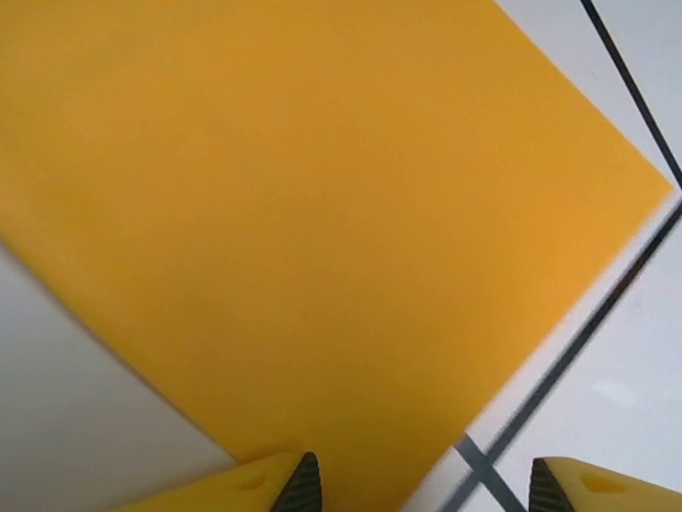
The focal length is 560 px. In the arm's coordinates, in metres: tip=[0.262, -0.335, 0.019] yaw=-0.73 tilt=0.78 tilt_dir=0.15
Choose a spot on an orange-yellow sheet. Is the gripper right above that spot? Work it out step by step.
Orange-yellow sheet: at (287, 162)
Going straight down, the gripper lands at: (390, 467)
Offset right in the image ≈ -0.022 m
Offset up in the image ≈ 0.056 m
Image right, in the arm's axes = (cos(yaw), sin(yaw)) = (cos(-0.73), sin(-0.73)) = (0.745, -0.667)
Image up, in the arm's axes = (-sin(yaw), cos(yaw)) = (0.667, 0.745)
Move = offset right * image right + offset up * image up = -0.022 * (0.745, -0.667) + 0.056 * (0.667, 0.745) = (0.021, 0.056) m
Target = tip + move = (0.262, -0.335) + (0.021, 0.056) = (0.283, -0.279) m
Length of the move = sqrt(0.021^2 + 0.056^2) = 0.060 m
Lined up (within 0.02 m)? 0.060 >= 0.02, so no
